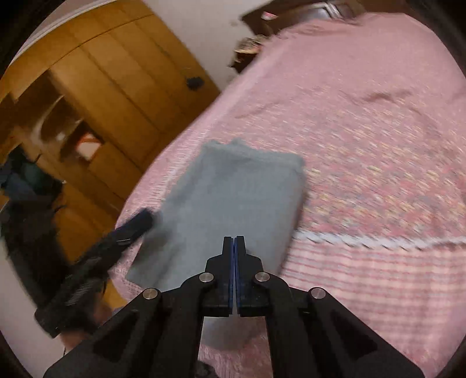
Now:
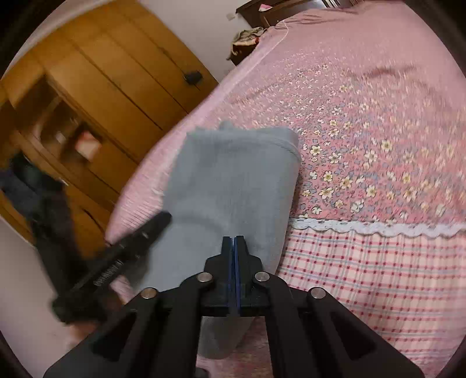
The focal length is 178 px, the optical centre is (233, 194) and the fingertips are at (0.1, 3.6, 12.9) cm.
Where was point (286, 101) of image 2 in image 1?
[289, 121]
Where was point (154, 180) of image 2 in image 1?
[161, 187]
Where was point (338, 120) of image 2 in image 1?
[336, 145]
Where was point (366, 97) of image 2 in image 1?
[362, 123]
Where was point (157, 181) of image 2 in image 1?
[164, 189]
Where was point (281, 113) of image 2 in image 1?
[285, 133]
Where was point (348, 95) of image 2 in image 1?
[346, 119]
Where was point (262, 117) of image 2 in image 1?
[267, 136]
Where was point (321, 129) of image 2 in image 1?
[319, 153]
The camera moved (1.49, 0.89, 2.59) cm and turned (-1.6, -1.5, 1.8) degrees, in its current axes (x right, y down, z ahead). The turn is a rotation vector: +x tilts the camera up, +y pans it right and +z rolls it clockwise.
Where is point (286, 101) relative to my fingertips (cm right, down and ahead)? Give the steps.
In image 1: (289, 121)
Lens distortion: too large to triangulate
Estimated depth ≈ 22.3 cm
Right of the camera ≈ 7.6 cm
Down from the camera ≈ -13.5 cm
From the fingertips = (right, down, depth) - fingertips = (7.6, -13.5, 22.3) - (0.1, 3.6, 12.9) = (7.5, -17.1, 9.4) cm
Between the fingers? no
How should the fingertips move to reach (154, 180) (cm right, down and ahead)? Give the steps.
In image 1: (161, 187)
Lens distortion: too large to triangulate
Estimated depth ≈ 32.8 cm
Right of the camera ≈ -15.6 cm
Down from the camera ≈ -2.9 cm
From the fingertips = (right, down, depth) - fingertips = (-15.6, -2.9, 32.8) - (0.1, 3.6, 12.9) = (-15.7, -6.5, 19.9) cm
Between the fingers? no
